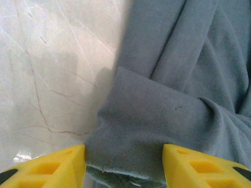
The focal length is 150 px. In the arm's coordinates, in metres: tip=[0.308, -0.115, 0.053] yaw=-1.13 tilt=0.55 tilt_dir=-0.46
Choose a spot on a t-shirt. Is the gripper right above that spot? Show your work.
T-shirt: at (165, 78)
Going straight down, the gripper lands at: (124, 152)
Gap right in the image ≈ 0.045 m
Gap up in the image ≈ 0.043 m
Image right, in the arm's axes = (cos(yaw), sin(yaw)) = (cos(-1.13), sin(-1.13)) = (0.427, -0.904)
Image up, in the arm's axes = (-sin(yaw), cos(yaw)) = (0.904, 0.427)
Move = gap right × image right + gap up × image up = 0.045 × (0.427, -0.904) + 0.043 × (0.904, 0.427) = (0.058, -0.022) m
New position = tip + move = (0.308, -0.115) + (0.058, -0.022) = (0.366, -0.137) m
Distance to move = √(0.058² + (-0.022)²) = 0.062 m
Lined up (within 0.02 m)? 0.062 ≥ 0.02, so no
